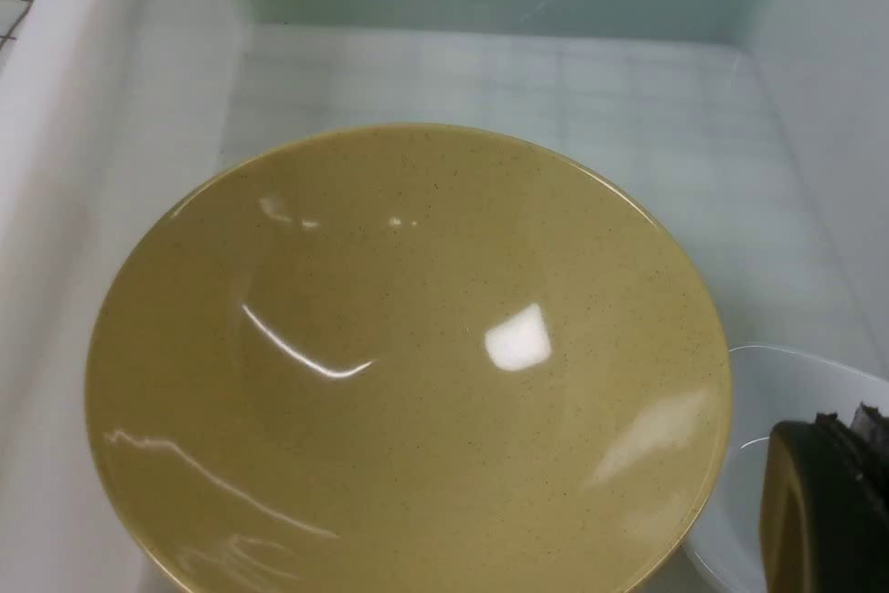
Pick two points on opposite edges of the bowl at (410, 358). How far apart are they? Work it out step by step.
Real size ≈ 22.1 cm
Opposite edges: (88, 358), (727, 358)
Size in pixels = 727 - 88 = 639 px
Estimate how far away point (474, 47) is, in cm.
54.7
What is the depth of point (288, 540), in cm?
28.8
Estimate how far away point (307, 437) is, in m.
0.33
